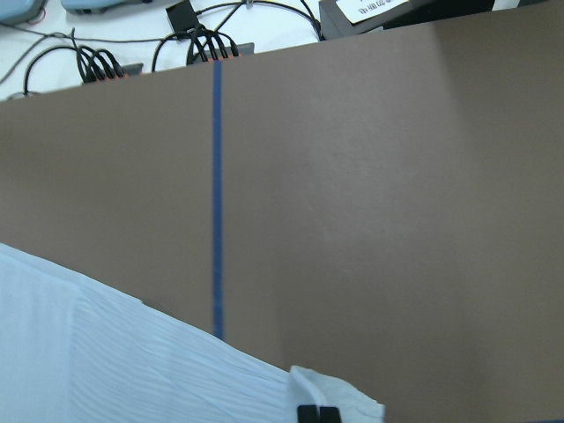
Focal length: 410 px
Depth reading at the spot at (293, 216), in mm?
Approximately 389 mm.
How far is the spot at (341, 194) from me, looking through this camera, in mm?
Approximately 390 mm.
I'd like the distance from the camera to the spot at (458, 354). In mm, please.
Approximately 319 mm.
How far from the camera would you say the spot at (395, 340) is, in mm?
Approximately 331 mm.
